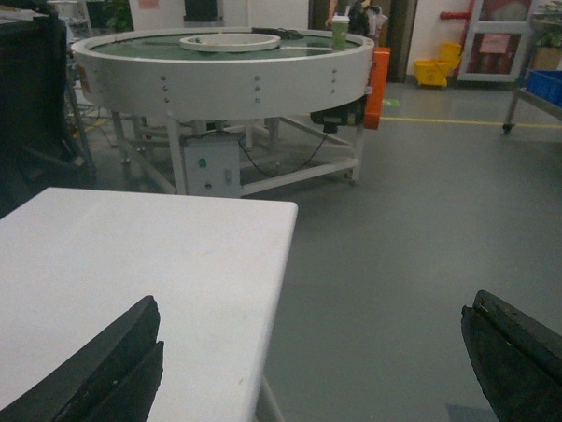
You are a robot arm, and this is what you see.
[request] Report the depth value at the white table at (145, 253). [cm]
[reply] 55.8 cm.
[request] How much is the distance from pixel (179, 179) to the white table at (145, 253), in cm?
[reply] 128.7 cm.
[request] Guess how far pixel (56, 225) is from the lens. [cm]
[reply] 63.2 cm.
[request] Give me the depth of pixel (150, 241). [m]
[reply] 0.585 m.
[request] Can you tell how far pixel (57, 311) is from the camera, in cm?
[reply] 45.5 cm.
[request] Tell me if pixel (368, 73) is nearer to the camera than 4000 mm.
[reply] Yes.
